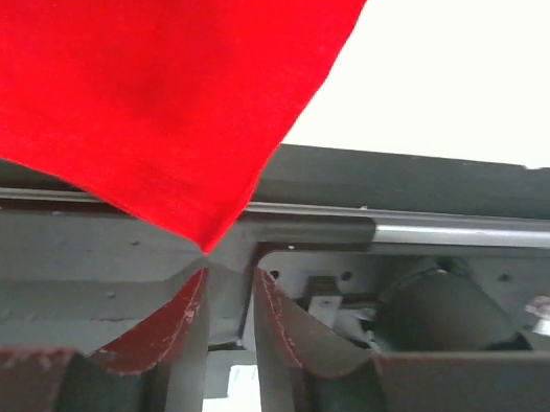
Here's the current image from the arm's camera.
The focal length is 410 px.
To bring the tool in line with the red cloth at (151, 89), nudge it left.
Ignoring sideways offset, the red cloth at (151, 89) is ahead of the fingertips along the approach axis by 60 mm.
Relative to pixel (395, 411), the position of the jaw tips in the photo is higher.
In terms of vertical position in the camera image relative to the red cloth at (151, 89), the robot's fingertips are further down.
